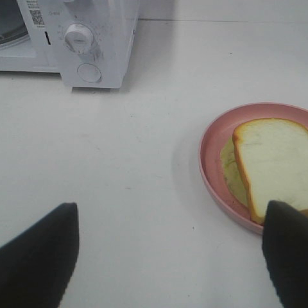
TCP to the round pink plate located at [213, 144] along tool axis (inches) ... 12.3
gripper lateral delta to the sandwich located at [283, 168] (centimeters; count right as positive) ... 13.5
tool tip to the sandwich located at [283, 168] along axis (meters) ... 0.233
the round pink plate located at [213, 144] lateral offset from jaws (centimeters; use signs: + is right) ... 6.5
